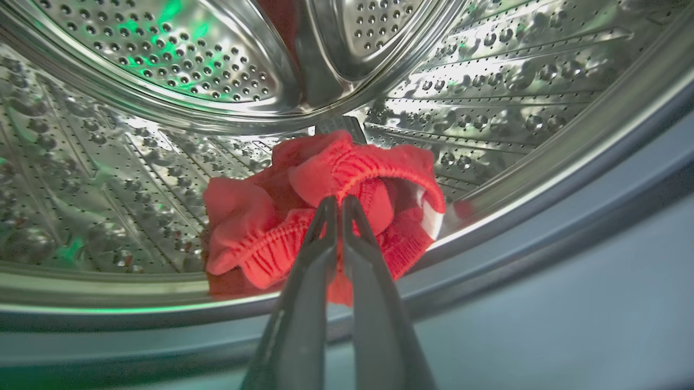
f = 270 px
Estimate how far the spot at pixel x=166, y=325 lies from the spot at pixel x=537, y=161 in the physical scene.
=> My estimate is 21.1 centimeters.
Depth comparison between the spot at pixel x=507, y=221 and the spot at pixel x=264, y=266: which is farther?
=> The spot at pixel x=507, y=221, it's more distant.
How far apart are the spot at pixel x=264, y=266 and the spot at pixel x=507, y=221 in real space, point to point?
=> Roughly 12.4 centimeters in a straight line.
Depth of the spot at pixel x=497, y=216 from the viewer?
=> 14.2 centimeters from the camera.
Quick one: depth of the spot at pixel x=537, y=161?
=> Roughly 14.5 centimeters.
If I drew a straight line from the spot at pixel x=497, y=216 to the spot at pixel x=411, y=161, how long would it be?
=> Approximately 6.3 centimeters.
